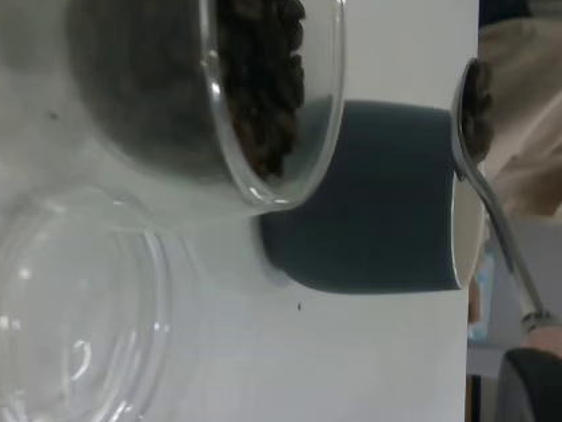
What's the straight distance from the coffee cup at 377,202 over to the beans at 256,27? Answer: 15.0 cm
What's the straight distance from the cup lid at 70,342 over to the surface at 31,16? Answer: 9.7 cm
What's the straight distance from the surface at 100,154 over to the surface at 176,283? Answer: 7.1 cm
